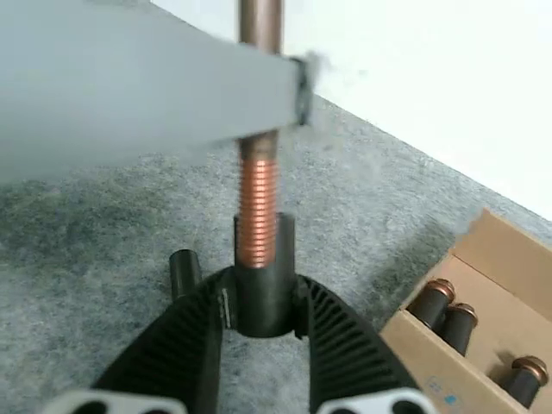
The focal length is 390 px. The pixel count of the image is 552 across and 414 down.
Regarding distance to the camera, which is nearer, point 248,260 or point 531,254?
point 248,260

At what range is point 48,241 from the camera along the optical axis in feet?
0.771

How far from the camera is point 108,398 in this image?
6.8 cm

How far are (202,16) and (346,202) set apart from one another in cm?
37.9

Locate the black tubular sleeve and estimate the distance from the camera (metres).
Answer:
[260, 294], 0.106 metres

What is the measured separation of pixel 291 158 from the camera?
37.2 cm

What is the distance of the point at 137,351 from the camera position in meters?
0.083

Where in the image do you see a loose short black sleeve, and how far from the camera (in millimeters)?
[183,272], 227 millimeters

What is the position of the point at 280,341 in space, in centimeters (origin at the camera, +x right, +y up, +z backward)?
(-0.3, -7.7, -22.4)

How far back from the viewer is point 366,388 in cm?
7.9

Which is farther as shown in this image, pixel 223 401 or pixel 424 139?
pixel 424 139

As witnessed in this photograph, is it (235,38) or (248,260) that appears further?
(235,38)

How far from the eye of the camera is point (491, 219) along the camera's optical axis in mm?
293

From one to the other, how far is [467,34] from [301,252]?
0.280 metres

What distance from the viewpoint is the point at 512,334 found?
0.903 feet

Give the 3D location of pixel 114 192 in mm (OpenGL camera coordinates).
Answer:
(-123, 10, -278)

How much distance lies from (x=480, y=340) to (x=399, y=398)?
22.6 cm

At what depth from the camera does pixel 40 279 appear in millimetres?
215

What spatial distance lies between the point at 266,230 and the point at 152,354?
0.040 m
